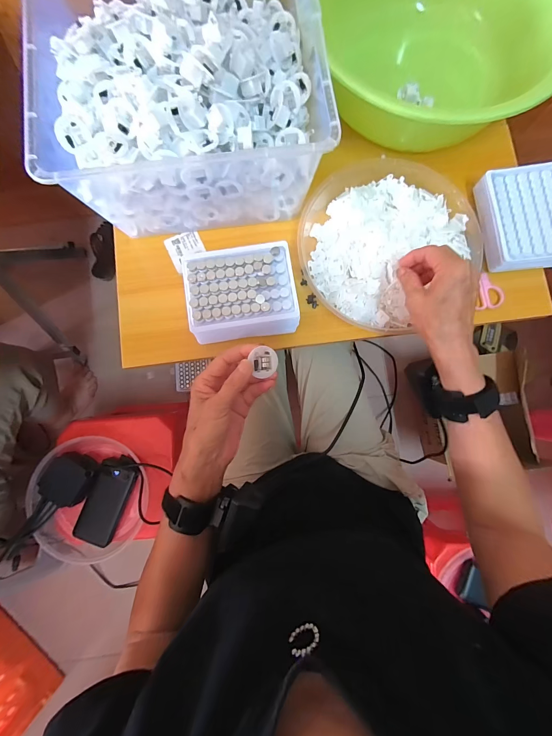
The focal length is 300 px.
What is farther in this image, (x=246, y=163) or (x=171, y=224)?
(x=171, y=224)

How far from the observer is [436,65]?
462 millimetres

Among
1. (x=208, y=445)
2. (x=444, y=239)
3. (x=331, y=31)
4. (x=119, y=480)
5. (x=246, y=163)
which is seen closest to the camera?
(x=208, y=445)

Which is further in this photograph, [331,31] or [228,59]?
[331,31]

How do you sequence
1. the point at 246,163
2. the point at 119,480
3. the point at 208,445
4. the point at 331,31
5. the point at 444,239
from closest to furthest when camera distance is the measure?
the point at 208,445
the point at 246,163
the point at 444,239
the point at 331,31
the point at 119,480

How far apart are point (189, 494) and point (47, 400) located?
516 millimetres

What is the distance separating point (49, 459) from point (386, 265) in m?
0.68

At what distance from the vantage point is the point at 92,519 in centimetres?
56.2

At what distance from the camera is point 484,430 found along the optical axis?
0.974ft

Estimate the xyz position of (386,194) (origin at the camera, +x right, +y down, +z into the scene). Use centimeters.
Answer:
(15.3, -24.0, 41.5)

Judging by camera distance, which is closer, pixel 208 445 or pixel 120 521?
pixel 208 445

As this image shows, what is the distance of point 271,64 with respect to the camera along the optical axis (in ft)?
1.09

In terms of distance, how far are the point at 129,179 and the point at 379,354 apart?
0.76m

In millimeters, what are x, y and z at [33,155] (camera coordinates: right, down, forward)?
(-236, -207, 292)

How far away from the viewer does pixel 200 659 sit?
19.8cm

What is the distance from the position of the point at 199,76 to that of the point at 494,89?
442mm

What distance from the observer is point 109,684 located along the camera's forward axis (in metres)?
0.24

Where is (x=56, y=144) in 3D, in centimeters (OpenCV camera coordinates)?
(-23.9, -24.3, 32.5)

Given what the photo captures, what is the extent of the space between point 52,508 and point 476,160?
924 mm

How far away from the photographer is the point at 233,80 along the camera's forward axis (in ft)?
1.01

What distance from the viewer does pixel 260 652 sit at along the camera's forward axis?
0.19m

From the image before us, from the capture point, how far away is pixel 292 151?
314mm

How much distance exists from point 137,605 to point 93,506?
337 mm
